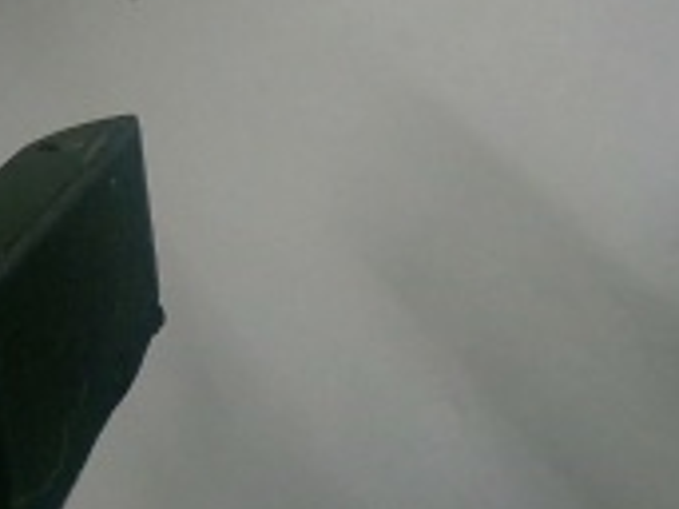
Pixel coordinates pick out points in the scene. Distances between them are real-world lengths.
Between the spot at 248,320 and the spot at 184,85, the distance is 0.050 meters.
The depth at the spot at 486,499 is 0.116 meters.
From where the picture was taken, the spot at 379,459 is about 0.123 meters away.
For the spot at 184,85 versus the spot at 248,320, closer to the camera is the spot at 248,320.
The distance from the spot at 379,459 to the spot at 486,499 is 0.016 meters.
